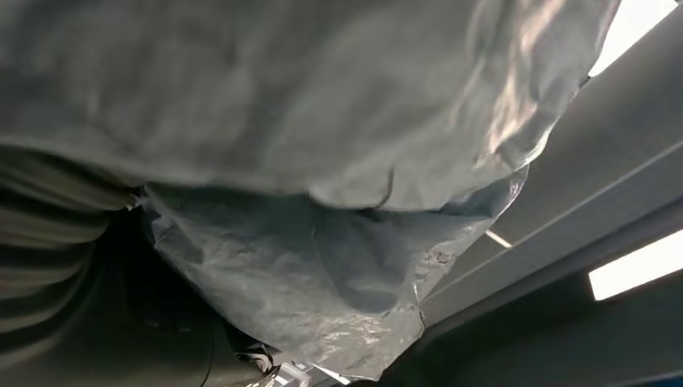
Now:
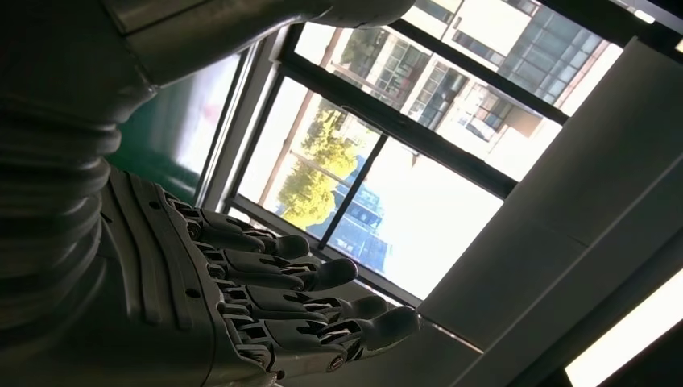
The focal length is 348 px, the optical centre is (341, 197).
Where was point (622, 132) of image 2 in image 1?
out of view
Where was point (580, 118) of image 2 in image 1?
out of view
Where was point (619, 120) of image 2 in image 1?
out of view
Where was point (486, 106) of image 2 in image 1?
out of view
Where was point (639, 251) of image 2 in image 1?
out of view
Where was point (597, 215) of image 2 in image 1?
out of view
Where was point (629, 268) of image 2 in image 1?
out of view
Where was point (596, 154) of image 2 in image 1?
out of view
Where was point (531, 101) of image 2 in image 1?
out of view
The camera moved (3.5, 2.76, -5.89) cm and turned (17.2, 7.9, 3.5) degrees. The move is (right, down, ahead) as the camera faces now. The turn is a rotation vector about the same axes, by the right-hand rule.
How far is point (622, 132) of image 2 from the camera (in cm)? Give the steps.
In image 1: out of view, so can't triangulate
Depth ≈ 211.0 cm
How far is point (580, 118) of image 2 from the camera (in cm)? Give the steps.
In image 1: out of view, so can't triangulate
Depth ≈ 215.2 cm
